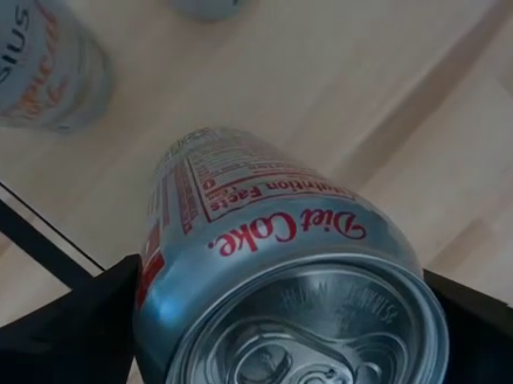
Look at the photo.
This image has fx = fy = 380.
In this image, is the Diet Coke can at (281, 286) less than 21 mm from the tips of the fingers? no
